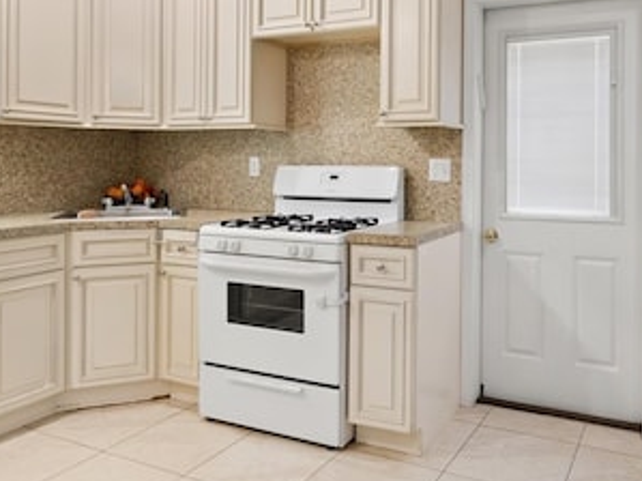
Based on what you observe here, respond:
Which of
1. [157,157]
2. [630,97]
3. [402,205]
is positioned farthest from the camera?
[157,157]

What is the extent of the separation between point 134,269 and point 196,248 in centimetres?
34

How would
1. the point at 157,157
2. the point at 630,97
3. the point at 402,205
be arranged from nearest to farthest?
1. the point at 630,97
2. the point at 402,205
3. the point at 157,157

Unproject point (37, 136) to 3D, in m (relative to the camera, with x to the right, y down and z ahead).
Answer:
(-1.49, -0.58, 3.63)

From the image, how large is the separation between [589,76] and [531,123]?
354 mm

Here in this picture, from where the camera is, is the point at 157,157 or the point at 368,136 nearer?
the point at 368,136

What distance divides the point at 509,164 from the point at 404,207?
581 mm

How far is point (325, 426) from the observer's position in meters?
2.82

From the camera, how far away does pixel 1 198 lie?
11.5ft

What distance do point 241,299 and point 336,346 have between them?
1.72ft

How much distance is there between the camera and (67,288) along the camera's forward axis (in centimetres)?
328

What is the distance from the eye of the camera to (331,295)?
2.72 metres

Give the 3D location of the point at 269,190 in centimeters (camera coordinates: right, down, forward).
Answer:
(-27, -30, 368)

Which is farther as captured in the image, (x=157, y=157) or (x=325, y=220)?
(x=157, y=157)

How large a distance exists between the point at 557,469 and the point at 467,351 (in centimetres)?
73

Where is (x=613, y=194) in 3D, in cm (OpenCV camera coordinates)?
(136, -21, 276)

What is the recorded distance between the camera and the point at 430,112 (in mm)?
2764

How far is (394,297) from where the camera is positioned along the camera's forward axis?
265 cm

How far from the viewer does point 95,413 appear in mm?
3353

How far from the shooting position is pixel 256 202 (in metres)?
3.74

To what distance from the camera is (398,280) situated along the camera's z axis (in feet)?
8.63

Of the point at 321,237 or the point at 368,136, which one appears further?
the point at 368,136

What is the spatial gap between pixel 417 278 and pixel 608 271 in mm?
953
